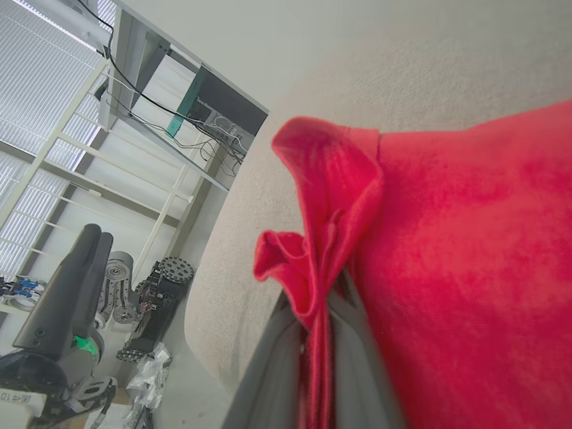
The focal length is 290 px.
From the camera, how far is the spot at pixel x=430, y=118? In m, please.
0.175 m.
For this image, determine the depth of the spot at pixel x=14, y=146. In m, please.
1.705 m.
Now find how far the spot at pixel x=280, y=351 is from the spot at pixel x=430, y=118. In m, please.
0.168 m.
Estimate the distance from the camera to the spot at pixel x=30, y=103. In m, please.
1.734 m.
How do the spot at pixel x=458, y=69 and the spot at pixel x=280, y=351 compare, which is closer to the camera?
The spot at pixel x=280, y=351.
